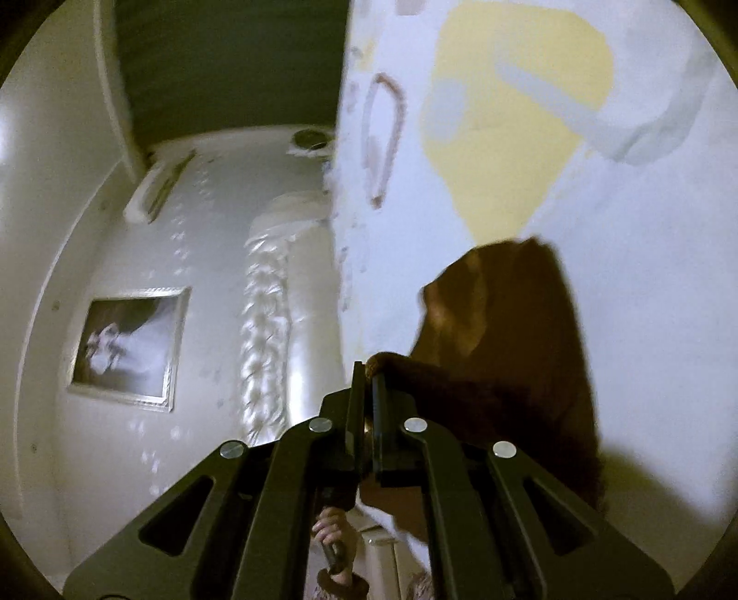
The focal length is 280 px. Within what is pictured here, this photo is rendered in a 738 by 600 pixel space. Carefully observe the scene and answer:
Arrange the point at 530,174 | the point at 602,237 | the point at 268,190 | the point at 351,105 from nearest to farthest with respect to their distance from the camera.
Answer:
the point at 602,237
the point at 530,174
the point at 351,105
the point at 268,190

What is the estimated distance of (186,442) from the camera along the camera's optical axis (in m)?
1.235

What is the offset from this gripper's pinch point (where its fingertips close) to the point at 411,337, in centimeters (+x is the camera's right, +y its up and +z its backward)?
(5.3, -1.3, -23.1)

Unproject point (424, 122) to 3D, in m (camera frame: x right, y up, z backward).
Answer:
(0.062, 0.195, -0.269)

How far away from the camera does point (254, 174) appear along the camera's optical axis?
7.822 ft

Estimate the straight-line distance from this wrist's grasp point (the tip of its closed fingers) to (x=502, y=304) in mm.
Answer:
93

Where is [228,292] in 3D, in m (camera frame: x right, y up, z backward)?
(-0.933, 0.037, -1.739)

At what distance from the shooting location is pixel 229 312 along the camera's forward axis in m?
1.672

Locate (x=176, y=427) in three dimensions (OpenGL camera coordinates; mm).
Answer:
(-1127, -756, -1269)

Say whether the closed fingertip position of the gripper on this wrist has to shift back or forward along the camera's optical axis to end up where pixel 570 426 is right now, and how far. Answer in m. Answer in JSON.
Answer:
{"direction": "back", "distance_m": 0.028}

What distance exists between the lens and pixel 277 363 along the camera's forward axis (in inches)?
50.21

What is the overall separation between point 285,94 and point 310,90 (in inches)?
10.03

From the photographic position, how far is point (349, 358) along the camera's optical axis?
1037 millimetres

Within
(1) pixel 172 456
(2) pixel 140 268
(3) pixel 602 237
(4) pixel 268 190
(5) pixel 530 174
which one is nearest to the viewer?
(3) pixel 602 237

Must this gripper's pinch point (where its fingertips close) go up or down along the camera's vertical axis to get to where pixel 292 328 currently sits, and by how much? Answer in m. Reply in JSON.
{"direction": "down", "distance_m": 0.110}

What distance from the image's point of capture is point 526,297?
14.1cm

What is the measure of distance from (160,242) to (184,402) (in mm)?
1412

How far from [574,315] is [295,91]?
3.010 metres

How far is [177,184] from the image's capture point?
232.7 centimetres

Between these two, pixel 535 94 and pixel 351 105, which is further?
pixel 351 105

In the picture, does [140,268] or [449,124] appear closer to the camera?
[449,124]

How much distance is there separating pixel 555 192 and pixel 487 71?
0.365 feet

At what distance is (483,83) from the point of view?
151mm

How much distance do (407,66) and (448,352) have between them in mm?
363

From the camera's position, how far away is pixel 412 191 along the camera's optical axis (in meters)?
0.327

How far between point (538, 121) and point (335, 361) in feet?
3.972

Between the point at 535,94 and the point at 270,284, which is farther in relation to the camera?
the point at 270,284
